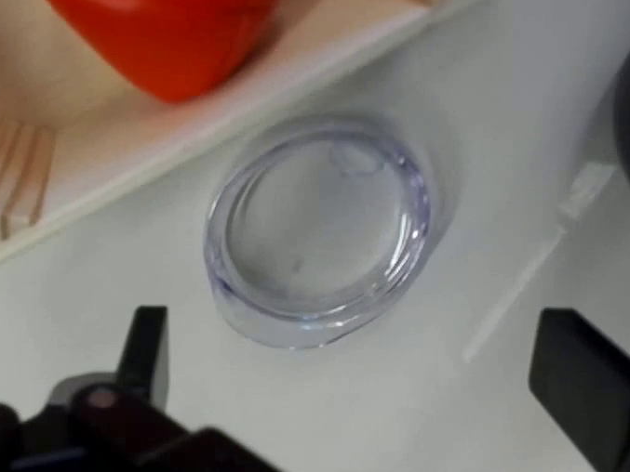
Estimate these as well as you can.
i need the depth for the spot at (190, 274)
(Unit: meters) 0.235 meters
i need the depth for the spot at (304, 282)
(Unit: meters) 0.250 meters
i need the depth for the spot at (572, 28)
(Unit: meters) 0.229 meters
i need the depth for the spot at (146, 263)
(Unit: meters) 0.228 meters
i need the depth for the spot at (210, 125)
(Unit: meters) 0.147 meters
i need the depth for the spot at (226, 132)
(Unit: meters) 0.148 meters
